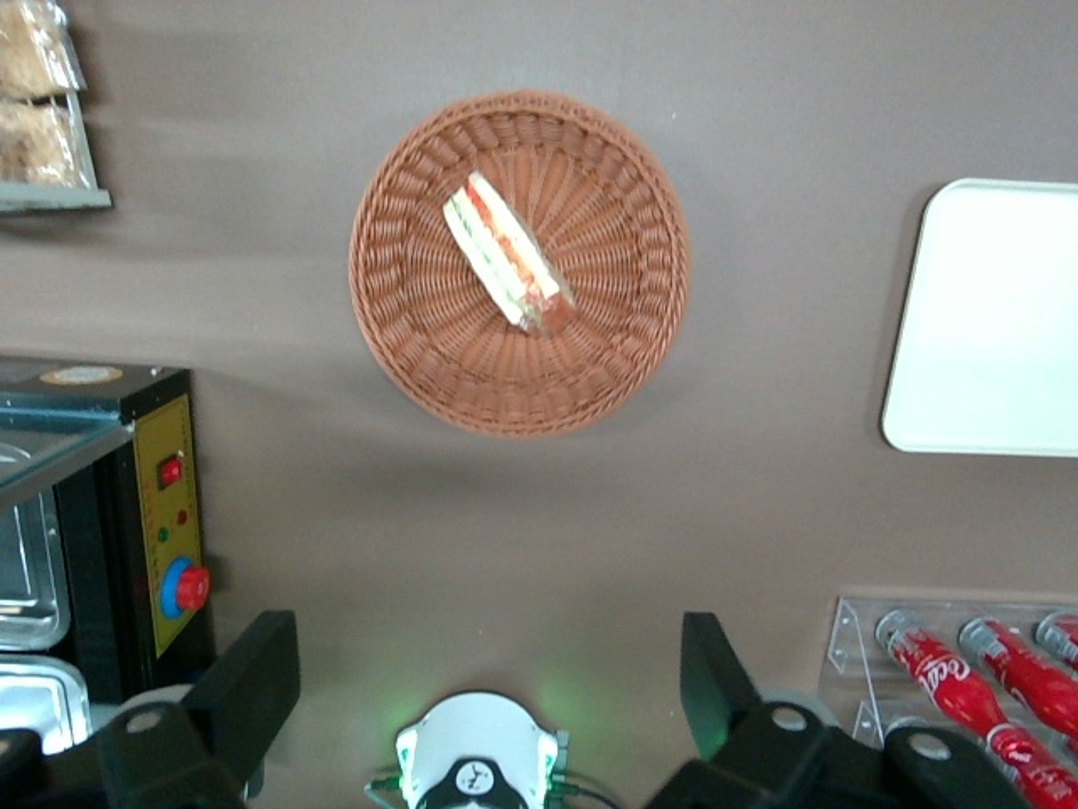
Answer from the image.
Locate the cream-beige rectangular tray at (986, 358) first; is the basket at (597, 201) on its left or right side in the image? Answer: left
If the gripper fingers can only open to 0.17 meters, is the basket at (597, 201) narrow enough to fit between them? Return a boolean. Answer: false
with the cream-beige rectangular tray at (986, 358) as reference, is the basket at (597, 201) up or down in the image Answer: up
